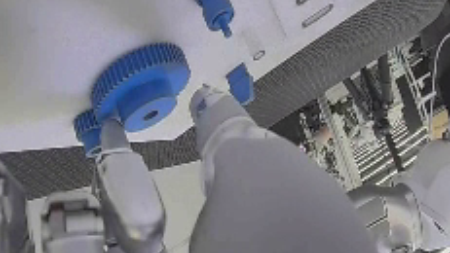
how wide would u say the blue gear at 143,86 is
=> 5.6 cm
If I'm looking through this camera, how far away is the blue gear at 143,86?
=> 14.1 cm
